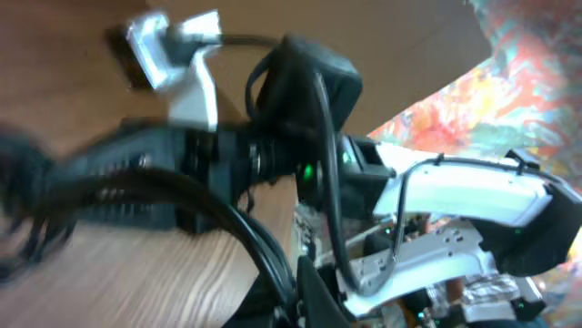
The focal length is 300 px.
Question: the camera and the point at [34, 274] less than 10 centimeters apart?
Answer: No

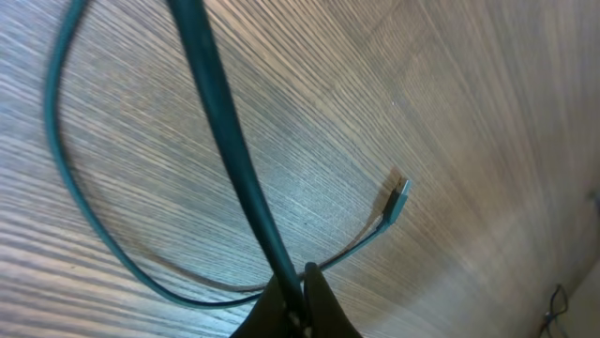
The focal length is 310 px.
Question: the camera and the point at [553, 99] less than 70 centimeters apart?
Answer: Yes

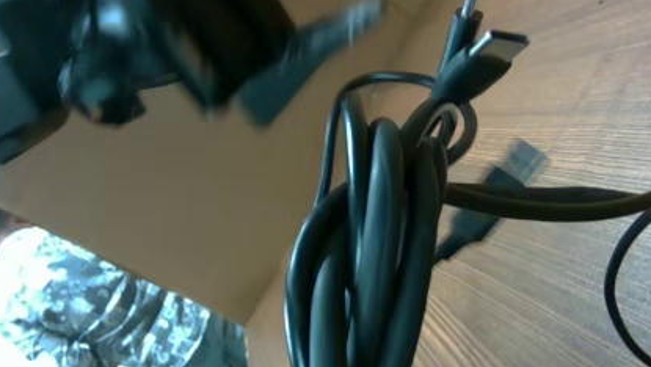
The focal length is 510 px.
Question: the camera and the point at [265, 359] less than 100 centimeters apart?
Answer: Yes

